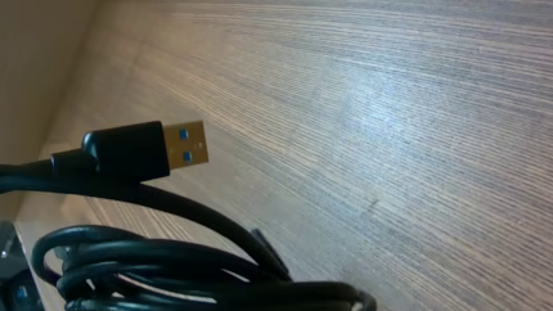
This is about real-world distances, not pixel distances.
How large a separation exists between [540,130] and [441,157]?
0.056 m

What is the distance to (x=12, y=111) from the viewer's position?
76.4cm

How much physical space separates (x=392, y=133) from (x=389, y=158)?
0.77 inches

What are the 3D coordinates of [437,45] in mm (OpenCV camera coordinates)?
(114, -78, 316)

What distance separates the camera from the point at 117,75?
26.12 inches

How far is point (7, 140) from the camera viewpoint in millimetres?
774

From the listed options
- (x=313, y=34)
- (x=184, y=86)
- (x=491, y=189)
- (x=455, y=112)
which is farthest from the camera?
(x=184, y=86)

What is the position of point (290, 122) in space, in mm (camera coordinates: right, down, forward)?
(11, -30, 388)

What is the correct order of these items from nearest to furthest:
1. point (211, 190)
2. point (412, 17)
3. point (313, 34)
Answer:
point (412, 17) < point (313, 34) < point (211, 190)

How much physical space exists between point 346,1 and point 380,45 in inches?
2.50

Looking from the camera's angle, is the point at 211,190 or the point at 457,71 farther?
the point at 211,190

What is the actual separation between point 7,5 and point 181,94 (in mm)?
445

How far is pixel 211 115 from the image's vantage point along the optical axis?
18.48 inches

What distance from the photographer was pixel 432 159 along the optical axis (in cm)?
29.5

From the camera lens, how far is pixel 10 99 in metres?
0.755

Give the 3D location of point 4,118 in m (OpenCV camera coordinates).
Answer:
(-0.529, -0.073, 0.759)

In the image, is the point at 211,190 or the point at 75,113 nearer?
the point at 211,190

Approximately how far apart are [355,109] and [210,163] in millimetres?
175

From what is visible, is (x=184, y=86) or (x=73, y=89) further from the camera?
(x=73, y=89)

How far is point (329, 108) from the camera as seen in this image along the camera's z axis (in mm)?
363

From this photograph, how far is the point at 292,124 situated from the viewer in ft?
1.264

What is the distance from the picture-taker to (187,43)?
0.544 meters

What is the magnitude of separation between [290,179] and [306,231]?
0.167ft
